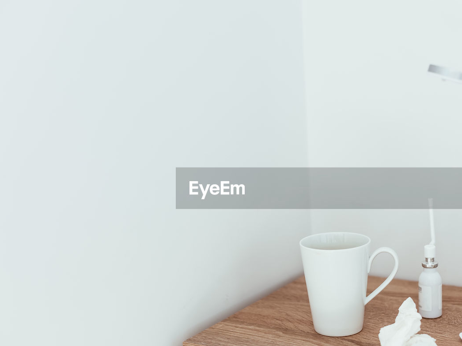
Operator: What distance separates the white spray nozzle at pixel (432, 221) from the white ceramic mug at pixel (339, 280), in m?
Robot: About 0.166 meters.
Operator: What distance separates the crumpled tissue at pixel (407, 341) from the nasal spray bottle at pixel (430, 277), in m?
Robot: About 0.132 meters.
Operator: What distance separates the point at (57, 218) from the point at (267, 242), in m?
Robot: About 0.374 meters.
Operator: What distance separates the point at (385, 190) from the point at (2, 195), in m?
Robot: About 0.563 meters.
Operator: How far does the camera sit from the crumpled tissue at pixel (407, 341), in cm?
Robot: Roughly 72.1 centimeters.
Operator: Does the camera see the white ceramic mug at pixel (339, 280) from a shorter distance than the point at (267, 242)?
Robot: yes
